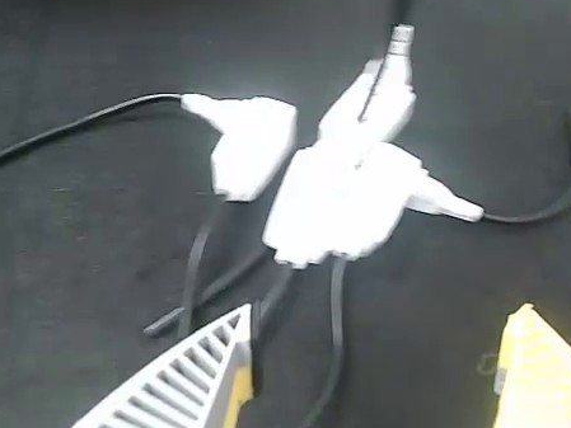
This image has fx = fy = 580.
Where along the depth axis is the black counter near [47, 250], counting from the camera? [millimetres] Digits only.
260

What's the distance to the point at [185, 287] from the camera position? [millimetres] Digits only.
254

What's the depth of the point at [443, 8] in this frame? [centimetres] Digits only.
39.2

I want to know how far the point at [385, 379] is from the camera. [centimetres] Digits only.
23.7

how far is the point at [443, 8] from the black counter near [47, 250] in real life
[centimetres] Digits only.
29.4

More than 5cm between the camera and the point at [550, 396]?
yes

